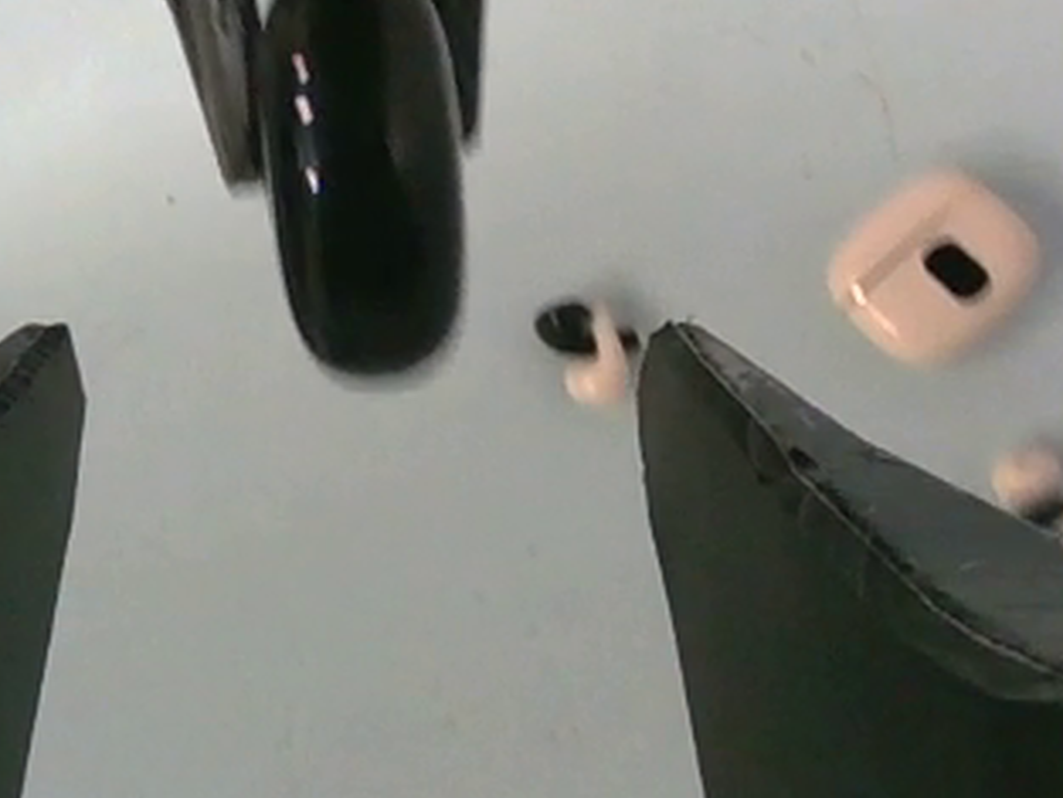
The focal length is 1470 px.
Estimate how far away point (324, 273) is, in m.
0.167
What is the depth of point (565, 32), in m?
0.470
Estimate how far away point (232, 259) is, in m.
0.465
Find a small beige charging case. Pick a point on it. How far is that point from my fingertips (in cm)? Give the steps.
Where the fingertips would meet: pixel (360, 354), depth: about 14.9 cm
Small beige charging case: pixel (939, 263), depth: about 39.9 cm
Ahead = object depth - fingertip depth = 39.9 - 14.9 = 25.0 cm
Right of the fingertips: about 15.8 cm
Down from the fingertips: about 0.4 cm
Total distance = sqrt(ahead^2 + right^2 + down^2) = sqrt(25.0^2 + 15.8^2 + 0.4^2) = 29.6 cm
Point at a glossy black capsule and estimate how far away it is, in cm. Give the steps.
Position in the image: (358, 62)
Edge pixels: (265, 174), (461, 156)
Size in the image = sqrt((461 - 265)^2 + (174 - 156)^2) = 197 px
Physical size: about 2.3 cm
Distance from the camera = focal length * physical size / size in the image = 1470 * 2.3 / 197 = 17.2 cm
